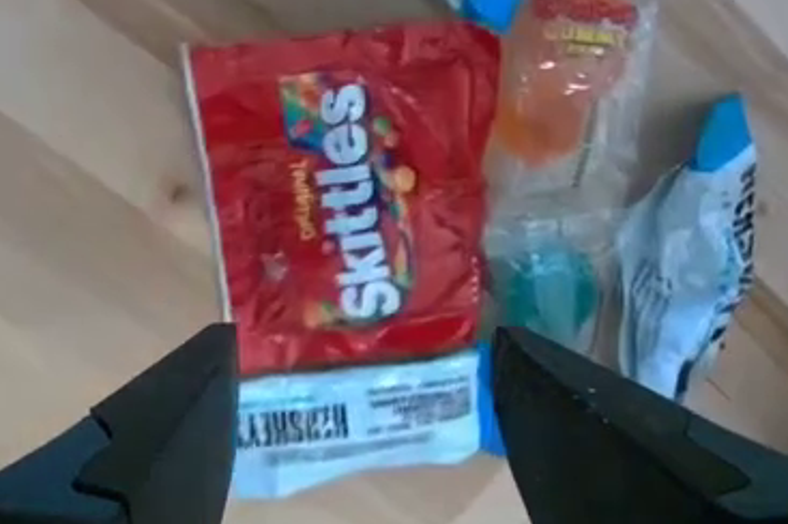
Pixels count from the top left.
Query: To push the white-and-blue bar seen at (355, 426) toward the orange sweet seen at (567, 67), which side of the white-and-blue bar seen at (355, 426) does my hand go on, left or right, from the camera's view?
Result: Left.
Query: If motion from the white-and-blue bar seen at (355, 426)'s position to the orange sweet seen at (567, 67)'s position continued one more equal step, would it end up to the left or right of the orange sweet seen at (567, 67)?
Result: Right.
